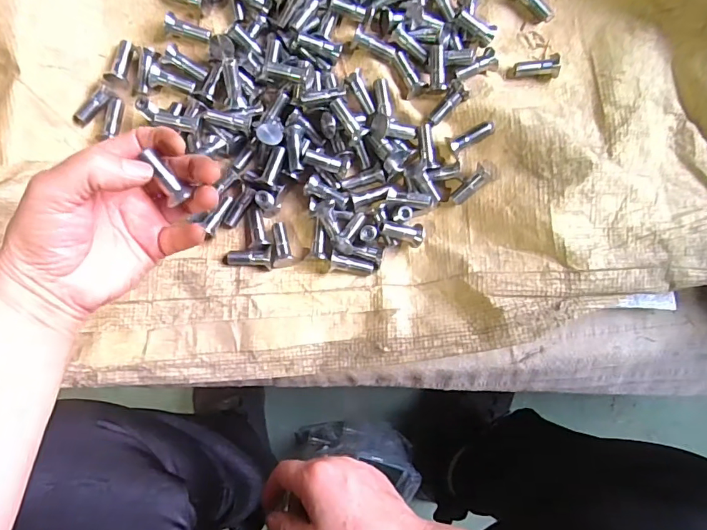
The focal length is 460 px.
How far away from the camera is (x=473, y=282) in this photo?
338mm

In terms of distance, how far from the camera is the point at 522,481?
44.7 cm

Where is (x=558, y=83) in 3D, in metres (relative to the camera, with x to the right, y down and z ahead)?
(0.174, -0.155, 0.391)

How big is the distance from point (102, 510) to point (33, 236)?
0.171m

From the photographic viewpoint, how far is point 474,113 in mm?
364

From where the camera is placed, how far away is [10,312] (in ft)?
0.770

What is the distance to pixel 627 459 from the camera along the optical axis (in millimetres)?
333

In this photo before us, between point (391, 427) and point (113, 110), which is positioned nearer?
point (113, 110)

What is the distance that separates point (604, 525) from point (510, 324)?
16.4 centimetres

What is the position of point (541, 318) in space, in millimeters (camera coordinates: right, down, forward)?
(130, 37, 317)

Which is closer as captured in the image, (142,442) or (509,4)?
(142,442)

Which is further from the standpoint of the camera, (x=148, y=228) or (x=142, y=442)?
(x=142, y=442)

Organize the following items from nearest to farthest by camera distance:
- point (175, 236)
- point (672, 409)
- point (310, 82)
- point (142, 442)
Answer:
point (175, 236)
point (142, 442)
point (310, 82)
point (672, 409)

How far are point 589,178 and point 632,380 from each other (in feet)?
0.606

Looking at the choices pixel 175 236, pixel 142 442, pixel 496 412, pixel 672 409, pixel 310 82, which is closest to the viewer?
pixel 175 236

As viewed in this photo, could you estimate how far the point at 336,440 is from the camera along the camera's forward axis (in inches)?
25.05

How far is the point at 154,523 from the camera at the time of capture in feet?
0.995

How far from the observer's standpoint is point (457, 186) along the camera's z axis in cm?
37.0

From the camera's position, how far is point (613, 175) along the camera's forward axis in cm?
33.9

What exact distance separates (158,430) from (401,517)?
0.658 ft

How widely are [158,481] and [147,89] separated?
30.1 centimetres

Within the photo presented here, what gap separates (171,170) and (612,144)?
0.337m

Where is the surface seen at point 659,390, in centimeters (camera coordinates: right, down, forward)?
(26.8, 11.0, 40.1)
